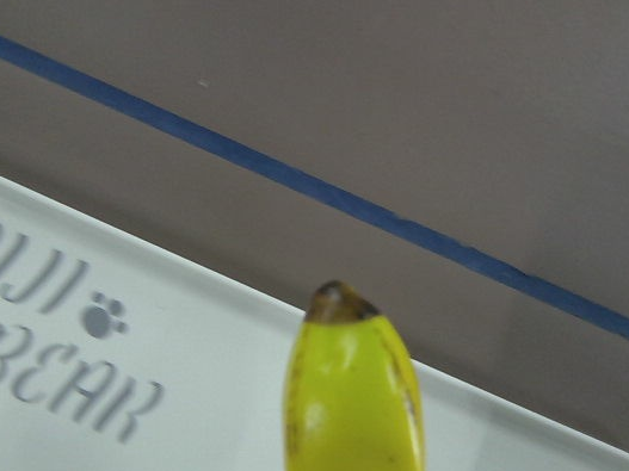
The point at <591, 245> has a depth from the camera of 26.8cm.
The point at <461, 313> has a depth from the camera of 26.0cm.
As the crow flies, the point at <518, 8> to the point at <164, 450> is 27.0cm.
